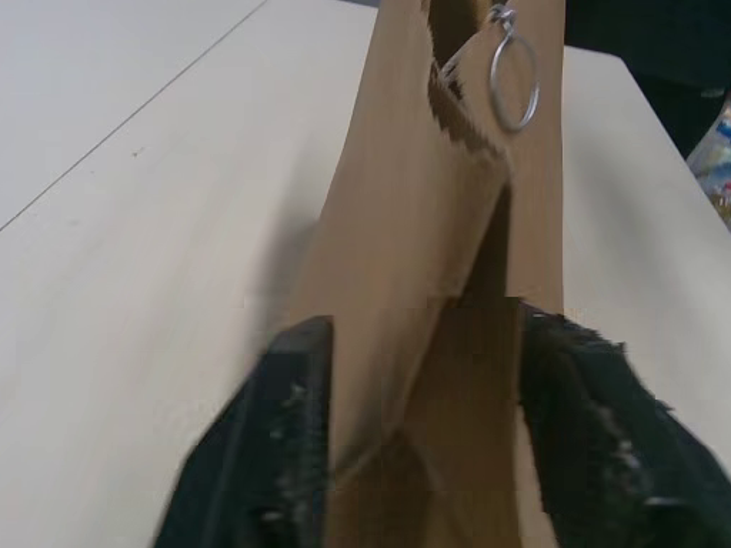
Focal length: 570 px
Q1. Kindly provide the distance between the point at 162,418 and the point at 544,318.
(a) 15.3 centimetres (b) 8.1 centimetres (c) 4.2 centimetres
A1. (a) 15.3 centimetres

Q2. If you measured from the camera, how much farther would the point at 162,418 be than the point at 571,538?
(a) 12.3 centimetres (b) 6.6 centimetres
A2. (a) 12.3 centimetres

Q3. 50 centimetres: is the point at 182,209 farther than that from the camera?
(a) No (b) Yes
A3. (a) No

Q4. Taking the point at 614,415 as the reference, how far behind it is the point at 140,133 in depth?
(a) 61.5 centimetres (b) 27.2 centimetres (c) 18.0 centimetres (d) 40.9 centimetres
A4. (b) 27.2 centimetres

Q5. Find the depth of the point at 544,318.
(a) 8.8 centimetres (b) 4.4 centimetres (c) 2.2 centimetres
A5. (a) 8.8 centimetres

Q6. What's the distance between the point at 614,415 and the point at 140,133?
(a) 7.7 centimetres (b) 33.3 centimetres (c) 16.0 centimetres
A6. (b) 33.3 centimetres

Q7. i need the depth for the point at 600,304
(a) 10.5 centimetres (b) 17.2 centimetres (c) 46.2 centimetres (d) 28.2 centimetres
A7. (d) 28.2 centimetres

